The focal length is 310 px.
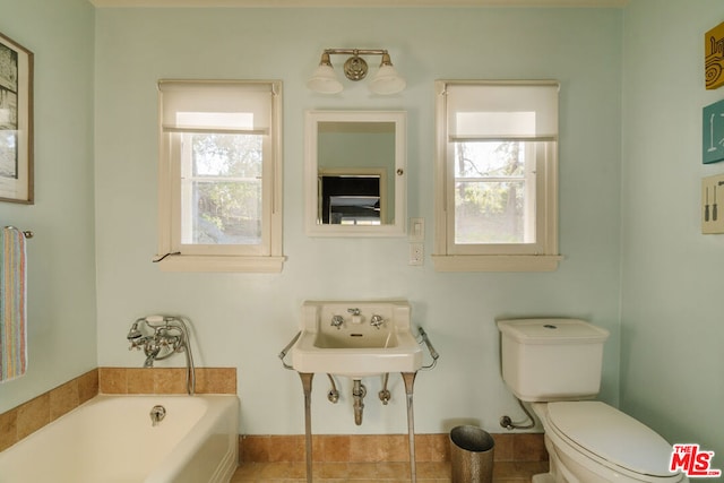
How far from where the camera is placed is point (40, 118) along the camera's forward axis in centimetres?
135

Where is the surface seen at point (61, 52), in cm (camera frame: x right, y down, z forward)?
(-138, -87, 144)

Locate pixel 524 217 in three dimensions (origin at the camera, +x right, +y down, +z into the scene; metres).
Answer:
(0.86, -0.13, 1.66)

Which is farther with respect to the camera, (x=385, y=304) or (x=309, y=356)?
(x=385, y=304)

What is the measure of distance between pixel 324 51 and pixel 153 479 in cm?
186

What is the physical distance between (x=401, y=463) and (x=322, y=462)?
0.40 m

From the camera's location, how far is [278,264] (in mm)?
1598

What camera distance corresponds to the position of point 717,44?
1159 mm

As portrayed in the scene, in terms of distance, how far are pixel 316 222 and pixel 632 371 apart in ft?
5.78

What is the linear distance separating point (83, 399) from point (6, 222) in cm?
91

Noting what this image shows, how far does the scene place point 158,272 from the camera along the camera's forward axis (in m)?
1.63

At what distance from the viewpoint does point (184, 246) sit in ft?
5.32

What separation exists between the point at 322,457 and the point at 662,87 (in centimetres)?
239

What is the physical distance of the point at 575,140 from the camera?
1.65 meters

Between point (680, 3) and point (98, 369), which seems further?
point (98, 369)

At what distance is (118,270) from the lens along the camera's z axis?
1627 mm

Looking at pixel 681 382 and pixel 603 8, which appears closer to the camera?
pixel 681 382

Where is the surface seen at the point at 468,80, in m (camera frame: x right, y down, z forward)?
(0.54, -0.81, 1.59)

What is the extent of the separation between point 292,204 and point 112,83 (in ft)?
3.65

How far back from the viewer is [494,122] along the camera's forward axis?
5.25ft

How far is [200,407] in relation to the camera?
1.53 metres
